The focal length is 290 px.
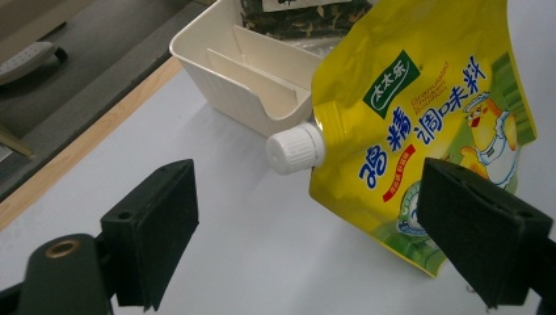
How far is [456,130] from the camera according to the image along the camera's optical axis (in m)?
0.185

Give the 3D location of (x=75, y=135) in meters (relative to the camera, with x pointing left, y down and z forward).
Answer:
(0.878, -0.094, 1.221)

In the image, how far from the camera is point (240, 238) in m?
0.269

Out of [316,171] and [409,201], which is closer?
[316,171]

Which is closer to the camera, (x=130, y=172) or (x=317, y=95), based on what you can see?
(x=317, y=95)

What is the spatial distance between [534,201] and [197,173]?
0.320m

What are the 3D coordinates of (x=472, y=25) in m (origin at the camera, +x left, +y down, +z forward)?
(-0.118, -0.080, 0.171)

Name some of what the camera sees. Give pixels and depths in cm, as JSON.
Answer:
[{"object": "yellow pouch", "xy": [426, 124], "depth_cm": 17.4}]

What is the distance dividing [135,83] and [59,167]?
1101mm

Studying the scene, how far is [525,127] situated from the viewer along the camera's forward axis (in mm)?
207

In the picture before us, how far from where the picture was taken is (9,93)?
4.676ft

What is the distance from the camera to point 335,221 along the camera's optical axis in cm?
26.4

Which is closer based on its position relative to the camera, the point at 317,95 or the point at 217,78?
the point at 317,95

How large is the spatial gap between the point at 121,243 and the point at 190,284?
0.218 m

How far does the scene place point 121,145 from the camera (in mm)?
348

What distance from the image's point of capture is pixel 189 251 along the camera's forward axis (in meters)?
0.269

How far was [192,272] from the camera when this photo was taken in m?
0.259

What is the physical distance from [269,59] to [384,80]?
21.9cm
